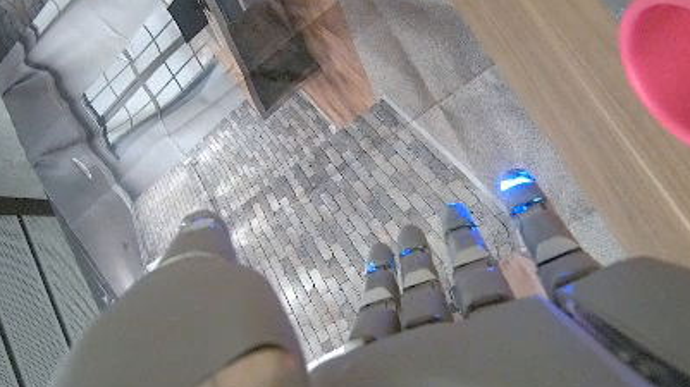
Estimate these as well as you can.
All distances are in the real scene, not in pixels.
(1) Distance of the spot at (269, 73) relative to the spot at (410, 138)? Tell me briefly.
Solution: Estimated: 25.6cm.
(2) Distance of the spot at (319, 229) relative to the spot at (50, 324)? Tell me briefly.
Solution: Estimated: 130.0cm.
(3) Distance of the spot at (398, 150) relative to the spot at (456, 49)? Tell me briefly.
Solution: Estimated: 14.9cm.
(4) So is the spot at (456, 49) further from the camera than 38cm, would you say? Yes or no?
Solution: Yes.
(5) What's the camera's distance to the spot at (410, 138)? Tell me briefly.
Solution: About 58.0cm from the camera.
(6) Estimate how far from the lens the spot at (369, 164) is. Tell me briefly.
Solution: 59.6cm or so.
